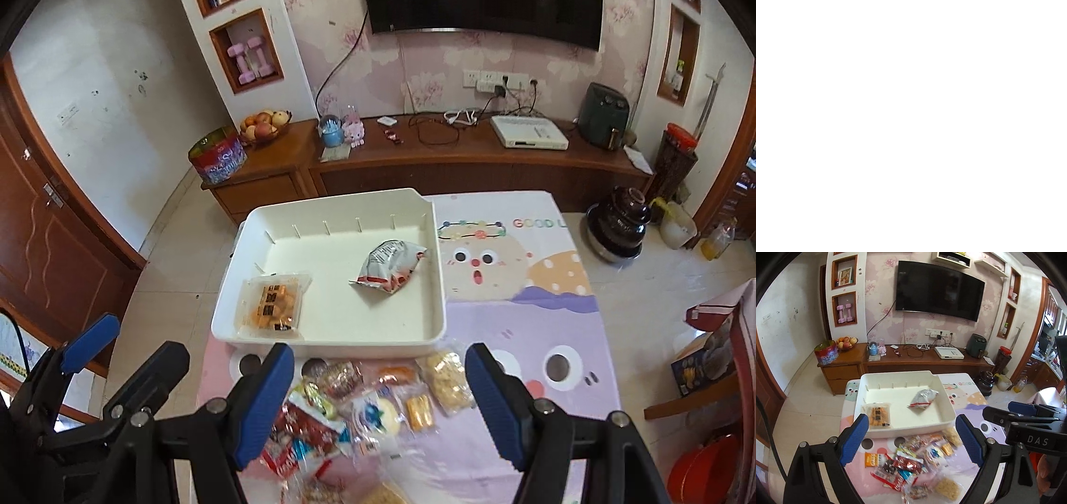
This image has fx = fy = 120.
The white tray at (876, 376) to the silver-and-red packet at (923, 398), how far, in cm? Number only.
20.7

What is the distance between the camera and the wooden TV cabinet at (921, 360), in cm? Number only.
126.2

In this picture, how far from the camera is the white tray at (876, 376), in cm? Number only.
47.2

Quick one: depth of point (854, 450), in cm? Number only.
7.7

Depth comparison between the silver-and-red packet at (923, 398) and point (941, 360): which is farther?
point (941, 360)

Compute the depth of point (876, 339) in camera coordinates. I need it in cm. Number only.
140.1

